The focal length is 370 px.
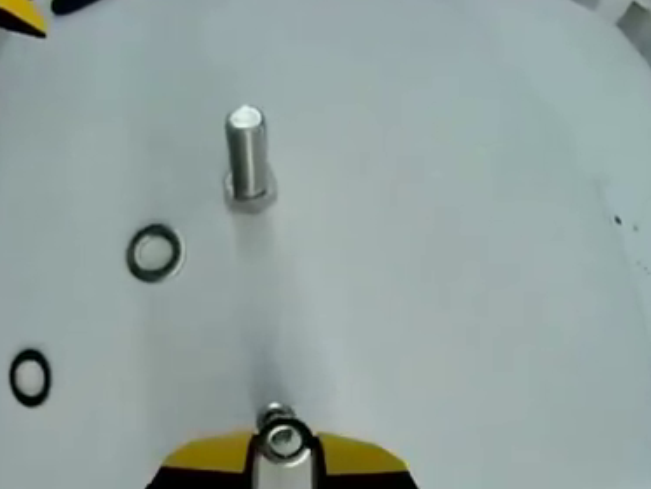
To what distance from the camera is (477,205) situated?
0.815ft

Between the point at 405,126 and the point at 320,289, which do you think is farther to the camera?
the point at 405,126

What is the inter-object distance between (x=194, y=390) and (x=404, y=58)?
1.021ft

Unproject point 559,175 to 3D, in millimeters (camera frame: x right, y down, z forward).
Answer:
(212, -65, 281)

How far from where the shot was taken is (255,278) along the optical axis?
0.664 ft

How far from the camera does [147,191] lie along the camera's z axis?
0.700ft

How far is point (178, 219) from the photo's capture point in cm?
20.9

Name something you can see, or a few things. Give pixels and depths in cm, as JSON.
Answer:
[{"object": "small washer", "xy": [283, 437], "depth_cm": 11.8}, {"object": "large upright bolt", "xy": [248, 156], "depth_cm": 17.8}]

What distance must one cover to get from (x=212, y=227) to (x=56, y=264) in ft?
0.34

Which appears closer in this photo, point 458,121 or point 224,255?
point 224,255

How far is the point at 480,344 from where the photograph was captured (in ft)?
0.68

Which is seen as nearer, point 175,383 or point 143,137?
point 175,383

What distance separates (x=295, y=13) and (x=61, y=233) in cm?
28.7

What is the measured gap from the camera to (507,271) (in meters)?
0.23

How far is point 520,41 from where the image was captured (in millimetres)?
373

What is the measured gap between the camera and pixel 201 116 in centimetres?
24.3

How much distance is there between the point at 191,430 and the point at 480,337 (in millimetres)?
176

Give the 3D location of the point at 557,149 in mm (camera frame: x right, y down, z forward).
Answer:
(224, -93, 296)
